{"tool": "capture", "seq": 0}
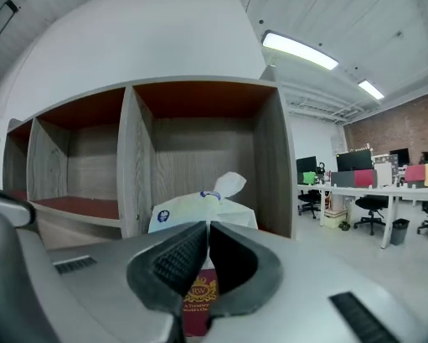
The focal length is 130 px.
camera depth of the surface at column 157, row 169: 0.28 m
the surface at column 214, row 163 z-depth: 0.30 m
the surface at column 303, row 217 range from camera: 2.44 m
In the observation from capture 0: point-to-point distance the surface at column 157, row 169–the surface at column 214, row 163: 0.14 m
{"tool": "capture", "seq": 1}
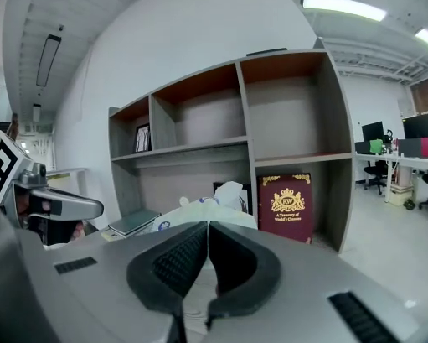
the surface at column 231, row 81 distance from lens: 0.35 m
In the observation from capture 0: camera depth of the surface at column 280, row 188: 0.21 m
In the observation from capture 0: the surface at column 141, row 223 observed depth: 0.19 m
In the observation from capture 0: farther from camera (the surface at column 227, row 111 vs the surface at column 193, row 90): the surface at column 227, row 111
